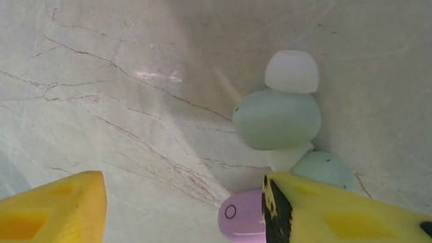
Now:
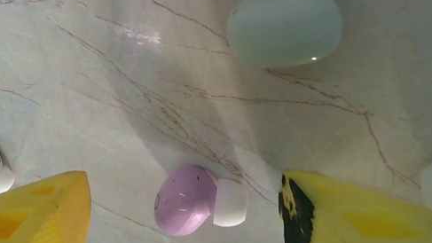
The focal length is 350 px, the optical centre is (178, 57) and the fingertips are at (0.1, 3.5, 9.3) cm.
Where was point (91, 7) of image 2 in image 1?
[123, 101]
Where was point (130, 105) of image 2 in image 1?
[163, 176]
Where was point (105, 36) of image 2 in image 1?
[136, 123]
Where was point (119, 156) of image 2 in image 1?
[157, 218]
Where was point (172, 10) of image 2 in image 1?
[189, 102]
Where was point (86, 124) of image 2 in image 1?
[127, 193]
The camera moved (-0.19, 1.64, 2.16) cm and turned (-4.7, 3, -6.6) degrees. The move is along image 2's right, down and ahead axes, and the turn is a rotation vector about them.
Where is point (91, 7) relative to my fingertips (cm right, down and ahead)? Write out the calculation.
Match in image 1: (123, 101)
Lens distortion: small
With the camera's turn undone = (123, 101) rotated by (4.7, -3, 6.6) degrees = (101, 65)
Shift in y = 65 - 7 = 58 px
Pixels from centre = 65 - 57 = 8 px
Depth = (focal length · move down - pixels from centre · move ahead) / shift = (350 · 1.64 - 8 · 2.16) / 58 = (574 - 17.28) / 58 = 556.72 / 58 = 9.6 cm
Right of the camera = (x - centre x) · depth / focal length = (91 - 178) · 9.6 / 350 = -2.4 cm
Down from the camera = (y - centre y) · depth / focal length = (7 - 57) · 9.6 / 350 = -1.4 cm
Offset = (right, down, depth) - fingertips = (-2.4, -1.4, 9.6) - (0.1, 3.5, 9.3) = (-2.5, -4.9, 0.3) cm
Is that point where the fingertips would close? no
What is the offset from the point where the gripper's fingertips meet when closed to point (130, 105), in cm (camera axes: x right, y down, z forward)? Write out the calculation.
Match in image 1: (163, 176)
Lens distortion: small
With the camera's turn undone = (163, 176) rotated by (4.7, -3, 6.6) degrees = (133, 142)
Shift in y = 142 - 105 = 37 px
Pixels from centre = 142 - 57 = 85 px
Depth = (focal length · move down - pixels from centre · move ahead) / shift = (350 · 1.64 - 85 · 2.16) / 37 = (574 - 183.6) / 37 = 390.4 / 37 = 10.6 cm
Right of the camera = (x - centre x) · depth / focal length = (130 - 178) · 10.6 / 350 = -1.5 cm
Down from the camera = (y - centre y) · depth / focal length = (105 - 57) · 10.6 / 350 = 1.5 cm
Offset = (right, down, depth) - fingertips = (-1.5, 1.5, 10.6) - (0.1, 3.5, 9.3) = (-1.6, -2.0, 1.3) cm
Is that point where the fingertips would close? no
